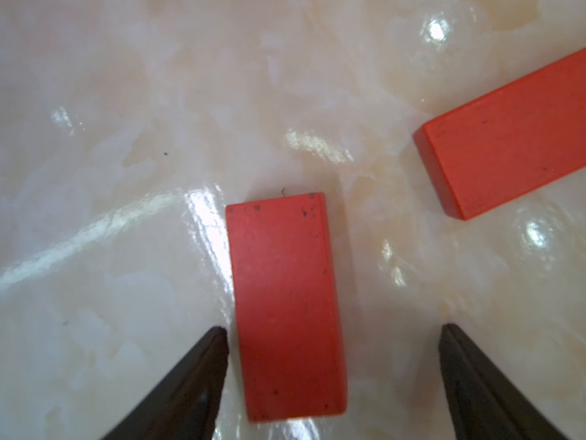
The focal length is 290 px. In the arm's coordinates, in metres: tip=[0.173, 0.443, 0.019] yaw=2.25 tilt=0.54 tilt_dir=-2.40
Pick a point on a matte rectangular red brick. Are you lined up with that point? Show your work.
Matte rectangular red brick: pixel (285, 304)
Spot straight below the gripper: (329, 346)
Error right in the image ≈ -0.012 m
Error up in the image ≈ 0.015 m
Image right, in the arm's axes = (cos(yaw), sin(yaw)) = (cos(2.25), sin(2.25)) = (-0.628, 0.778)
Image up, in the arm's axes = (-sin(yaw), cos(yaw)) = (-0.778, -0.628)
Move = error right × image right + error up × image up = -0.012 × (-0.628, 0.778) + 0.015 × (-0.778, -0.628) = (-0.004, -0.019) m
Target = tip + move = (0.173, 0.443) + (-0.004, -0.019) = (0.169, 0.424) m
Distance to move = √((-0.004)² + (-0.019)²) = 0.019 m
Lined up (within 0.02 m)? 0.019 < 0.02, so yes
